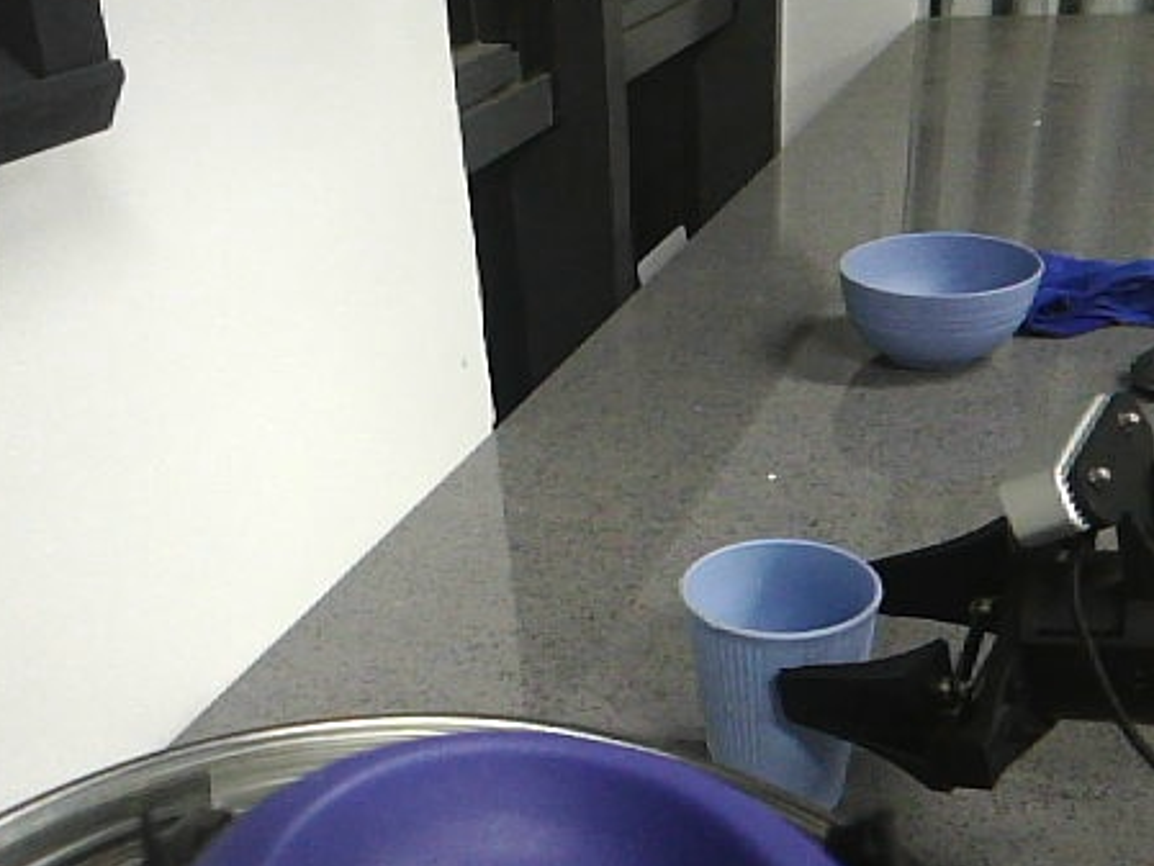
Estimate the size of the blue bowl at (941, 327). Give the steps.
Real span: about 12.5 cm
Opposite edges: (846, 300), (1031, 300)
Span in the image = 1031 - 846 = 185 px
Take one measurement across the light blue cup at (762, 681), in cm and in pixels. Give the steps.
Real span: about 9.9 cm
Opposite edges: (745, 771), (791, 541)
Span in the image = sqrt((791 - 745)^2 + (771 - 541)^2) = 235 px
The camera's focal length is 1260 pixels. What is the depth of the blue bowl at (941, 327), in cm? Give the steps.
Distance = focal length * real span / span in the image = 1260 * 12.5 / 185 = 85.1 cm
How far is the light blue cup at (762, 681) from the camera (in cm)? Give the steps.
Distance = focal length * real span / span in the image = 1260 * 9.9 / 235 = 53.1 cm
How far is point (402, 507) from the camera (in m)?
0.813
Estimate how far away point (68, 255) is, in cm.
53.2
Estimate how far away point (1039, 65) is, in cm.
179.2
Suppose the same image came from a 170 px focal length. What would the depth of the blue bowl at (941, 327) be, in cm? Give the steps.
Distance = focal length * real span / span in the image = 170 * 12.5 / 185 = 11.5 cm
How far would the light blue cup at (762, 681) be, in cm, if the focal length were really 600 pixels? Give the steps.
Distance = focal length * real span / span in the image = 600 * 9.9 / 235 = 25.3 cm
